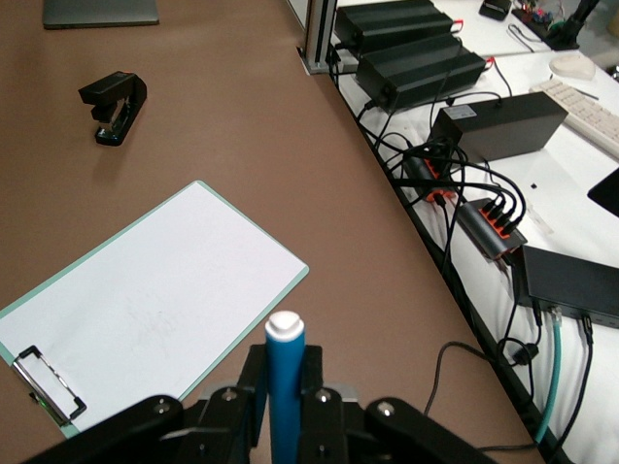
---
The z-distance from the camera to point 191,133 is 24.4 inches.
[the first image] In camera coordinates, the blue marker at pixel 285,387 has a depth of 5.8 inches.
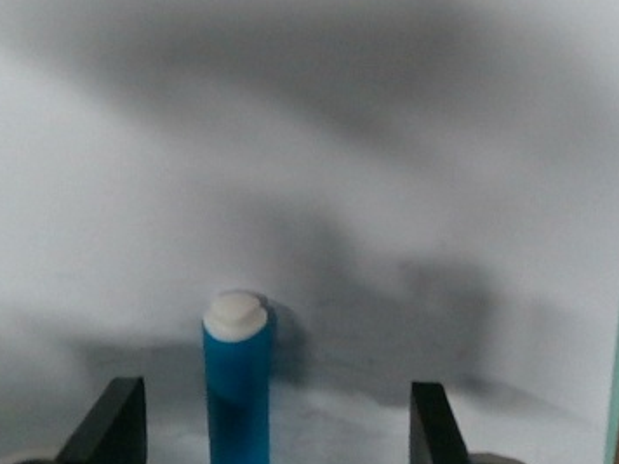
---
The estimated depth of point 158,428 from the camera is 7.4 inches.
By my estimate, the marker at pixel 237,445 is 6.8 inches from the camera.
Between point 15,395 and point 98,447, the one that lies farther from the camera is point 15,395.
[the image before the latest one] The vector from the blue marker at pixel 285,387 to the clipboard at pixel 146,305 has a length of 13.9 inches.
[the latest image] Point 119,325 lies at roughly 6.9 inches from the camera.
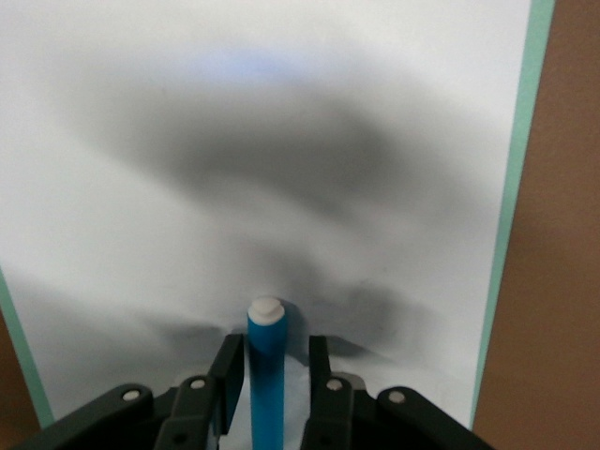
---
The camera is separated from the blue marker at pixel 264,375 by 6.1 inches.
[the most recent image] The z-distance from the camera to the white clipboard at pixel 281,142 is 5.4 inches.
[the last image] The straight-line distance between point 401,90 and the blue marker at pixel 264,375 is 5.0 inches.
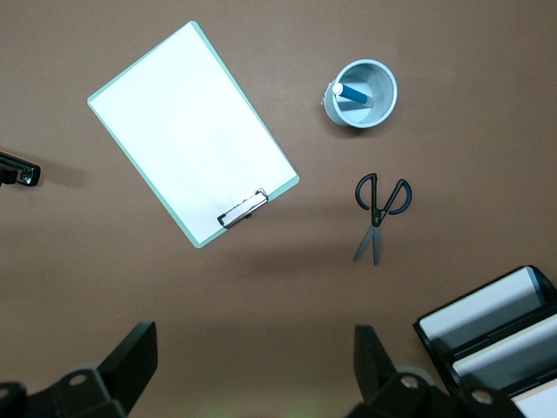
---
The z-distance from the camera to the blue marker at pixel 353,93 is 19.0 inches.
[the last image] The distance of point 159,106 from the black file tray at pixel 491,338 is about 26.2 inches.
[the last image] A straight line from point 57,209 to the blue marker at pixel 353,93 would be 21.0 inches long.
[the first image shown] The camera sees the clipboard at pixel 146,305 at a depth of 17.6 inches.
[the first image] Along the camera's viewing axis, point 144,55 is 28.4 inches out.
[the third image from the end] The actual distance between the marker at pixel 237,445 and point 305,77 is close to 3.6 inches.
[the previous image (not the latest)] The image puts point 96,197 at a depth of 5.8 inches.
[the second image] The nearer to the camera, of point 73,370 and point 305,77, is point 305,77.
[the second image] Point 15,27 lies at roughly 5.7 inches from the camera.
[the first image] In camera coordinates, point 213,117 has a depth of 25.5 inches.
